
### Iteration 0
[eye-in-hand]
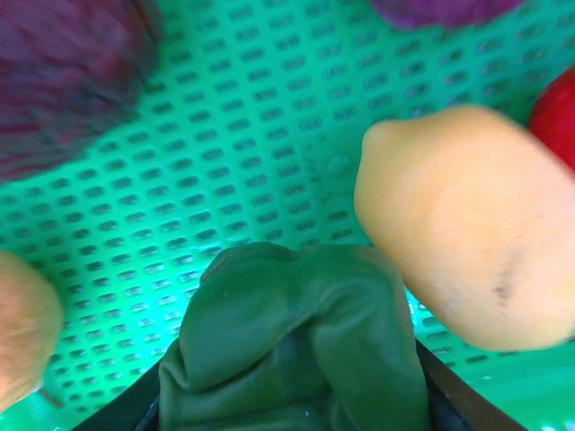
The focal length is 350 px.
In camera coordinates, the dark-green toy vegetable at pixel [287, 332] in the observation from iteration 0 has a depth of 6.4 cm.

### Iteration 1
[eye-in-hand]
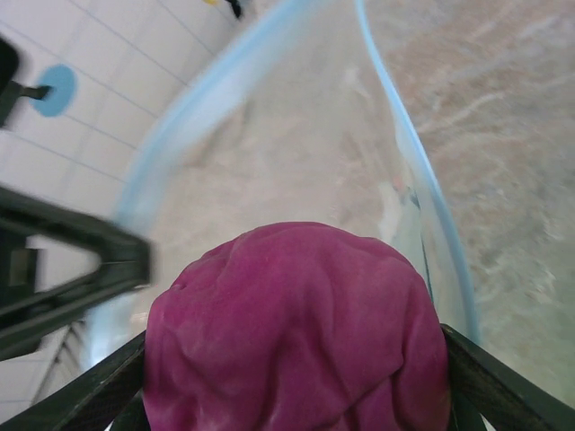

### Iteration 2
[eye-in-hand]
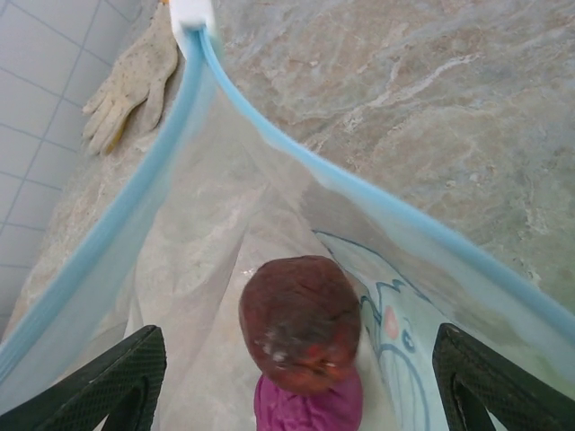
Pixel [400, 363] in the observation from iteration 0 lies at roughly 6.3 cm from the camera.

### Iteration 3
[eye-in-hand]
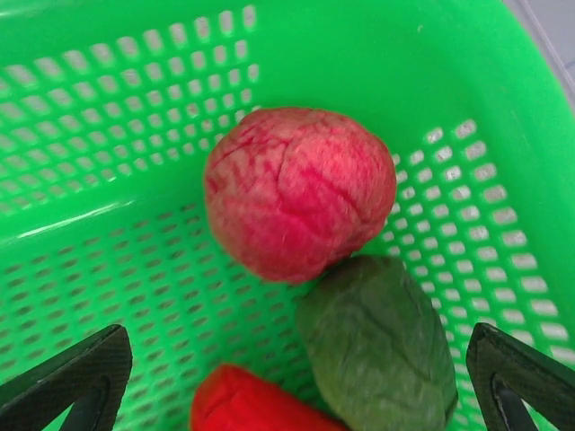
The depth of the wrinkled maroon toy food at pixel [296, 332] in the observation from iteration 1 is 7.3 cm.

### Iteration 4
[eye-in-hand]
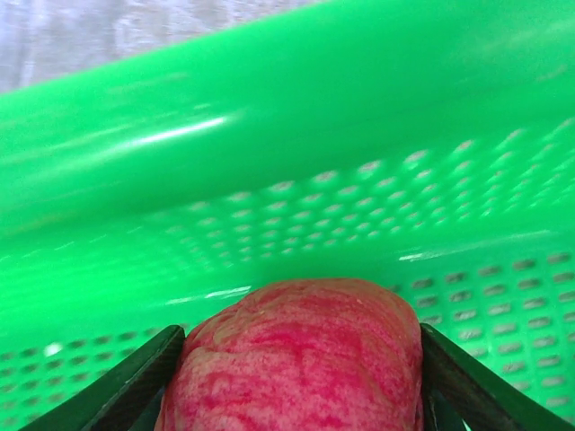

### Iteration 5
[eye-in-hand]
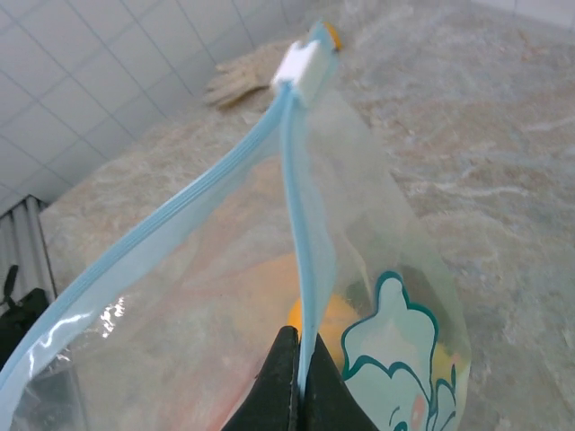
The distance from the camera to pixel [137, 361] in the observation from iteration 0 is 14.1 cm.
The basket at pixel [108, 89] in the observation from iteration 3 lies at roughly 11.0 cm from the camera.
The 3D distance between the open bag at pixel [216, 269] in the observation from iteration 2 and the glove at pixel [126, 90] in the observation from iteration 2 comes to 30.4 cm.
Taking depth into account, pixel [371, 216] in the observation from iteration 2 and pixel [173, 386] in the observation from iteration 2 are 25.2 cm apart.
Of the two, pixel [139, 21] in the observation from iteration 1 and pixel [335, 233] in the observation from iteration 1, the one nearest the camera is pixel [335, 233] in the observation from iteration 1.
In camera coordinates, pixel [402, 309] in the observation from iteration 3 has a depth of 12.2 cm.
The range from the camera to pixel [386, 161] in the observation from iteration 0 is 8.0 cm.
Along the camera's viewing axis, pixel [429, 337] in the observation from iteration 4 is 8.3 cm out.
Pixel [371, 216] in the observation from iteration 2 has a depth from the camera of 28.7 cm.
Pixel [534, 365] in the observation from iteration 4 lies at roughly 11.9 cm from the camera.
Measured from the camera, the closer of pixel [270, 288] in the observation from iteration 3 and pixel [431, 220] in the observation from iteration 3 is pixel [431, 220] in the observation from iteration 3.
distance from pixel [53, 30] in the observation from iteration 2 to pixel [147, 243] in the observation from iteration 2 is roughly 36.8 cm
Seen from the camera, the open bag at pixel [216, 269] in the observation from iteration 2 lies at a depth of 35.1 cm.
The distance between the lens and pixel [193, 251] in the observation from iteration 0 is 13.0 cm.
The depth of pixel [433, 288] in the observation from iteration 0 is 7.9 cm.
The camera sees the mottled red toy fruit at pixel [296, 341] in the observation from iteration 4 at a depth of 7.5 cm.
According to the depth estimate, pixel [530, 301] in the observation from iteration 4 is 12.1 cm from the camera.
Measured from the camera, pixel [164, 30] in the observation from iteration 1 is 62.6 cm away.
